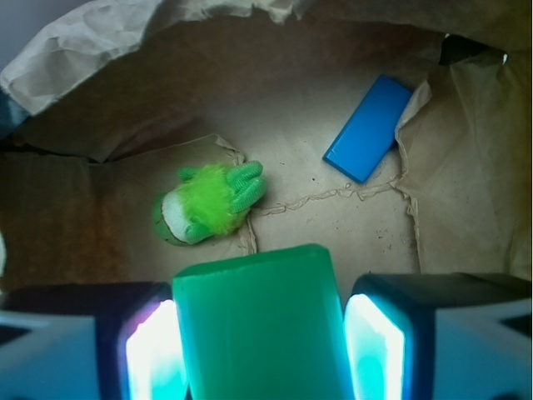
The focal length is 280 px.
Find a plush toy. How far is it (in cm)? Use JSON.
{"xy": [209, 204], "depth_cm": 16.5}
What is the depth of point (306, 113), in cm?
19.6
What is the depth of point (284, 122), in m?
0.198
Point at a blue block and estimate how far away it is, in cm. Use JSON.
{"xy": [370, 127], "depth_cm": 17.9}
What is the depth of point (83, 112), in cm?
14.5
